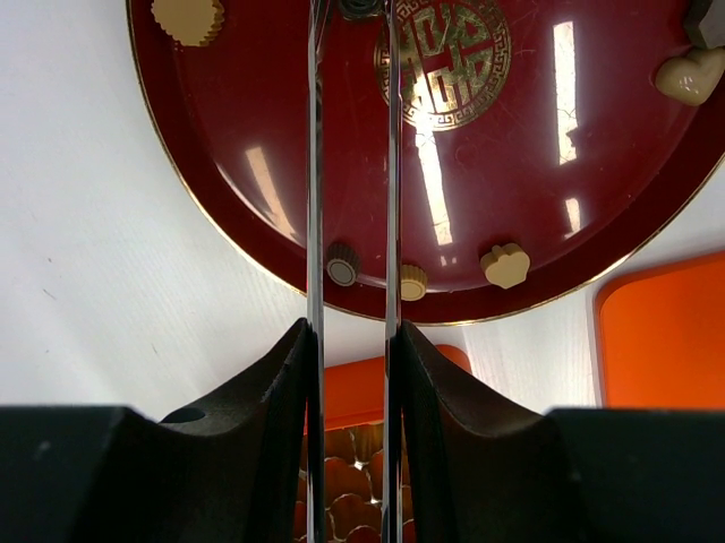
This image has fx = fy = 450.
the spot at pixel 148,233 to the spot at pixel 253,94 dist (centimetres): 12
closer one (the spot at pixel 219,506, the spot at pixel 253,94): spot at pixel 219,506
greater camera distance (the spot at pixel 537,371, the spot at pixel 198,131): spot at pixel 537,371
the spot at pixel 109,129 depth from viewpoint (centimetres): 25
